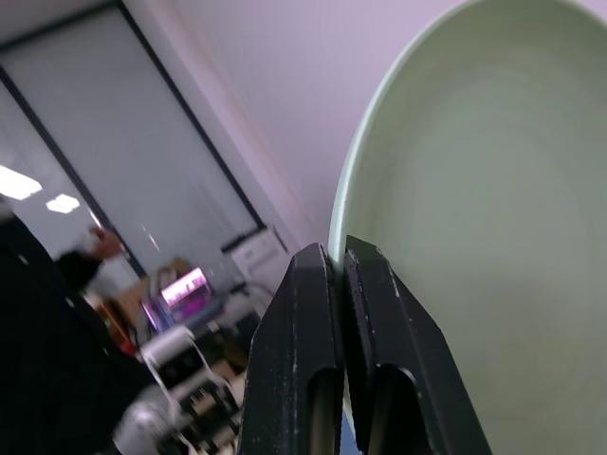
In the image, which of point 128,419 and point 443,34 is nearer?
point 443,34

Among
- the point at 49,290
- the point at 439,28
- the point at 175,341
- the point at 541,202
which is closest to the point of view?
the point at 439,28

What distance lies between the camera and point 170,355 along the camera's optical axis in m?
0.34

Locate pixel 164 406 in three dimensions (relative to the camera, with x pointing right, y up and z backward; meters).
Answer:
(-0.129, -0.172, -0.355)

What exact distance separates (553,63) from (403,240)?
0.09 metres

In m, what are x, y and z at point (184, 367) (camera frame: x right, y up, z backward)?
(-0.108, -0.133, -0.351)

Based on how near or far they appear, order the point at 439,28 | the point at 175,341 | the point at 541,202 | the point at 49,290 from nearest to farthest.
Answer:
the point at 439,28, the point at 541,202, the point at 175,341, the point at 49,290

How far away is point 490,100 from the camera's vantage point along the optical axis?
0.436ft

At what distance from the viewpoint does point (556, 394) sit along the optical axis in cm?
13.3

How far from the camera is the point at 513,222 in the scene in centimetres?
13.5

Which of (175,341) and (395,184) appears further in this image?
(175,341)

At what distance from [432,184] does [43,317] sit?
984 millimetres

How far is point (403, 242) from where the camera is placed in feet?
0.39

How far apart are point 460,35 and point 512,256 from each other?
0.08 meters

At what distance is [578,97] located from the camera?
0.14 m

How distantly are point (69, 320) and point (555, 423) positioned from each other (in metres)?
0.99

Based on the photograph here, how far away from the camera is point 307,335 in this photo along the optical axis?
2.52 inches

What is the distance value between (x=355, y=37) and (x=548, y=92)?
0.84 m

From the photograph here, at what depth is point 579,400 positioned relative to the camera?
133mm

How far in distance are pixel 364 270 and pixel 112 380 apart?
1.00 meters

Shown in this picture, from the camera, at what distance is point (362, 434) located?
6.6 centimetres

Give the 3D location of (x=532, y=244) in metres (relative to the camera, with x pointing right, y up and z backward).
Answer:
(0.087, -0.006, -0.138)
